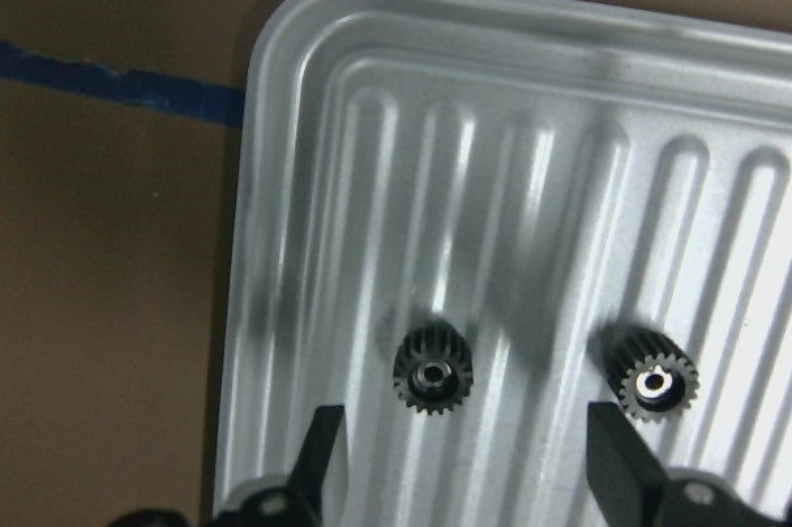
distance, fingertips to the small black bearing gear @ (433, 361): 2.1 centimeters
